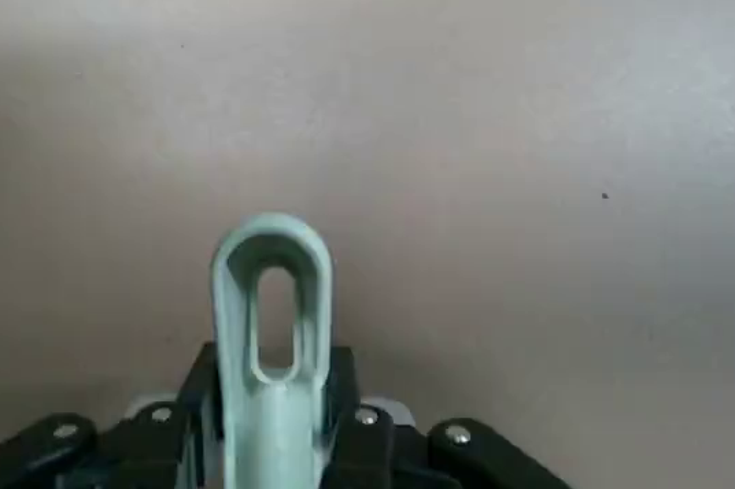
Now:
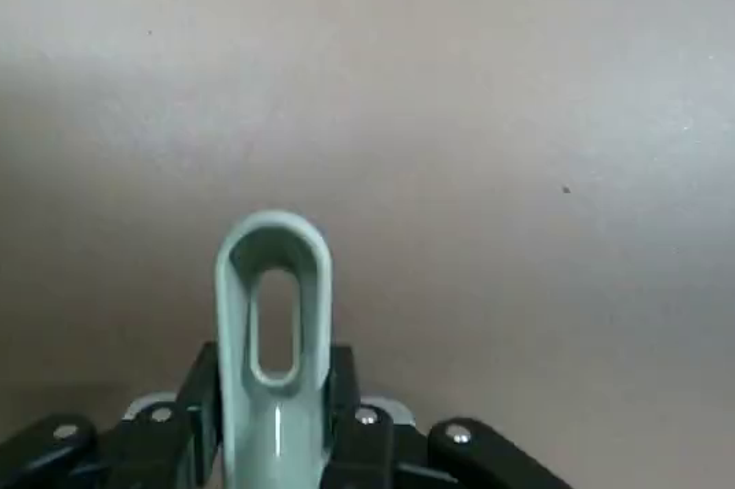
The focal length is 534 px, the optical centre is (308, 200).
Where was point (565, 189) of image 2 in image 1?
[603, 195]
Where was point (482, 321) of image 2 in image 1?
[515, 327]
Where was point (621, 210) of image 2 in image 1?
[657, 212]
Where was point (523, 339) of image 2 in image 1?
[556, 344]
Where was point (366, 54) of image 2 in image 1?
[395, 60]
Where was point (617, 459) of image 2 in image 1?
[651, 461]
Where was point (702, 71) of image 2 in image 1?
out of view
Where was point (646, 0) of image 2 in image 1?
out of view
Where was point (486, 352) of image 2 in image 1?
[519, 358]
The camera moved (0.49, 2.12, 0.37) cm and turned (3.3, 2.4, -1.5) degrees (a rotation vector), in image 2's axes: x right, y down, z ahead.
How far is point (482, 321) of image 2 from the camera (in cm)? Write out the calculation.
In image 1: (515, 327)
Lens distortion: small
Without the rotation = (515, 327) rotated by (-3.3, -2.4, 1.5) degrees = (489, 363)
Shift in y = 363 - 321 = 42 px
Pixels from centre = 363 - 200 = 163 px
Depth = (focal length * move down - pixels from centre * move ahead) / shift = (534 * 2.12 - 163 * 0.37) / 42 = (1132.08 - 60.31) / 42 = 1071.77 / 42 = 25.5 cm
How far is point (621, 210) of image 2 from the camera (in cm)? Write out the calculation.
In image 1: (657, 212)
Lens distortion: small
Without the rotation = (657, 212) rotated by (-3.3, -2.4, 1.5) degrees = (626, 251)
Shift in y = 251 - 210 = 41 px
Pixels from centre = 251 - 200 = 51 px
Depth = (focal length * move down - pixels from centre * move ahead) / shift = (534 * 2.12 - 51 * 0.37) / 41 = (1132.08 - 18.87) / 41 = 1113.21 / 41 = 27.2 cm
